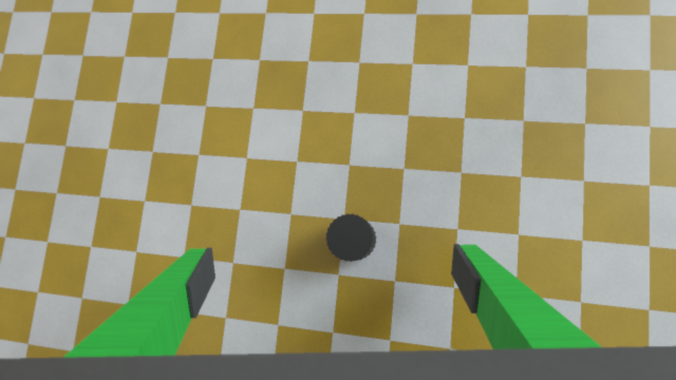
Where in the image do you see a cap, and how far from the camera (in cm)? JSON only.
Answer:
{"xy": [351, 238], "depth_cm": 15.0}

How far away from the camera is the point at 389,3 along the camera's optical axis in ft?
0.590

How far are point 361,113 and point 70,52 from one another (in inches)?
5.70

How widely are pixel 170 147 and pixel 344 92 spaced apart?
8.0 centimetres

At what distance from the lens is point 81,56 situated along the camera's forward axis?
0.658ft

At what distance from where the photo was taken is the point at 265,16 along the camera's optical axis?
0.188 m

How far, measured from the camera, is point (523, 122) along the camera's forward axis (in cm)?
16.4

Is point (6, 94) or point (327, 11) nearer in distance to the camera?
point (327, 11)

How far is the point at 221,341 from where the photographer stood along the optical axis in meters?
0.170

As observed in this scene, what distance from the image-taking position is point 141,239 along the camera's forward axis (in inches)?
7.17

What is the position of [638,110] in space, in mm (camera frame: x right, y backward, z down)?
(112, -158, -30)

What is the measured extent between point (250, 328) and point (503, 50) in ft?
0.494

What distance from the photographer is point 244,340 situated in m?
0.169

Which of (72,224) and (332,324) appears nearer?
(332,324)

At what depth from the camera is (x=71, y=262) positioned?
186 millimetres

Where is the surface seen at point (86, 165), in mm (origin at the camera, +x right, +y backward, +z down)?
(-114, -192, -11)

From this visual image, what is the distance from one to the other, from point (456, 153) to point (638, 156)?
0.065 m
